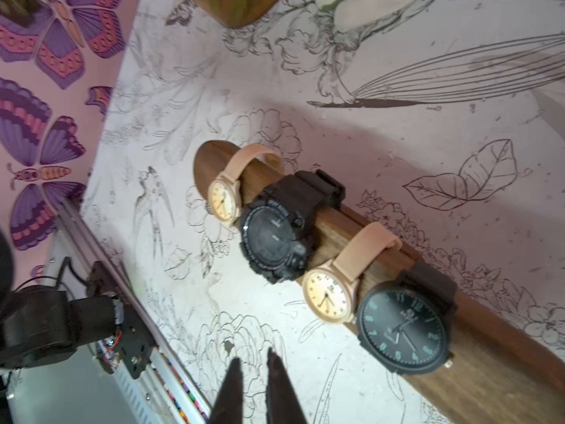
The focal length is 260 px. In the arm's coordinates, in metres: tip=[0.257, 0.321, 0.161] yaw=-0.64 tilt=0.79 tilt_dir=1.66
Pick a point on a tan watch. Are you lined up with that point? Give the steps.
Tan watch: at (329, 281)
Going straight down, the gripper lands at: (324, 326)
Error right in the picture ≈ 0.006 m
Error up in the picture ≈ 0.024 m
Picture right, in the arm's axes = (cos(yaw), sin(yaw)) = (cos(-0.64), sin(-0.64)) = (0.802, -0.597)
Picture up, in the arm's axes = (-sin(yaw), cos(yaw)) = (0.597, 0.802)
Move = error right × picture right + error up × picture up = 0.006 × (0.802, -0.597) + 0.024 × (0.597, 0.802) = (0.019, 0.016) m
Goal = tip + move = (0.257, 0.321) + (0.019, 0.016) = (0.276, 0.337) m
Length of the move = √(0.019² + 0.016²) = 0.025 m
Lined up (within 0.02 m)? 0.025 ≥ 0.02, so no
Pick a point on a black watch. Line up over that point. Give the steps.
Black watch: at (277, 221)
Going straight down, the gripper lands at: (324, 326)
Error right in the picture ≈ -0.022 m
Error up in the picture ≈ 0.057 m
Picture right, in the arm's axes = (cos(yaw), sin(yaw)) = (cos(-0.64), sin(-0.64)) = (0.802, -0.597)
Picture up, in the arm's axes = (-sin(yaw), cos(yaw)) = (0.597, 0.802)
Move = error right × picture right + error up × picture up = -0.022 × (0.802, -0.597) + 0.057 × (0.597, 0.802) = (0.016, 0.059) m
Goal = tip + move = (0.257, 0.321) + (0.016, 0.059) = (0.273, 0.380) m
Length of the move = √(0.016² + 0.059²) = 0.061 m
Already lined up (within 0.02 m)? 0.061 ≥ 0.02, so no
